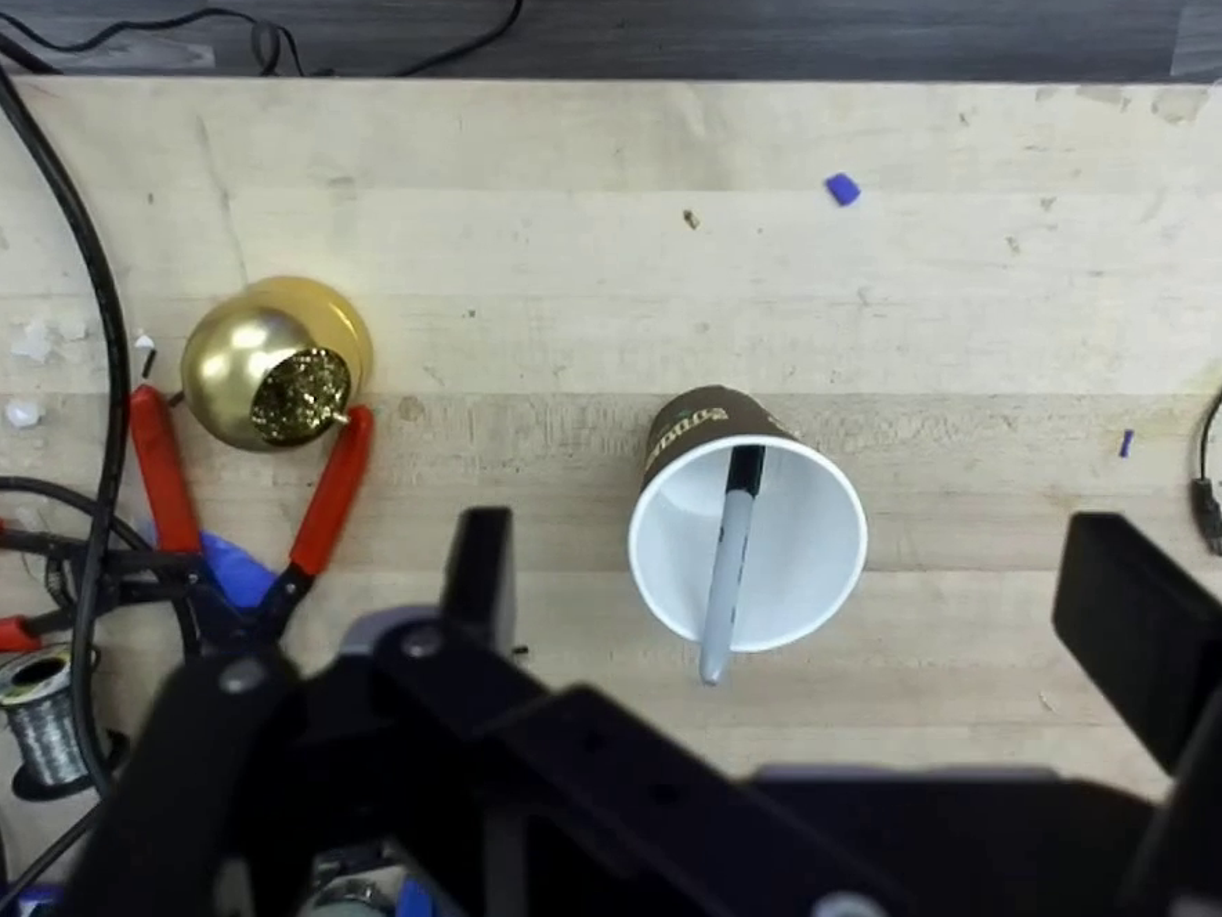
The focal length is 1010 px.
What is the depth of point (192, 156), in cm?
42.7
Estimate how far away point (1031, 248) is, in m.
0.45
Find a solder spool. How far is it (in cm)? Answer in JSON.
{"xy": [44, 719], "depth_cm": 47.0}
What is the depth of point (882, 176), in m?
0.43
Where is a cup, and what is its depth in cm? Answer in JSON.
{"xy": [698, 426], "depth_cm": 39.5}
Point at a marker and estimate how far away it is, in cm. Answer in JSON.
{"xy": [730, 567], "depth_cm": 39.9}
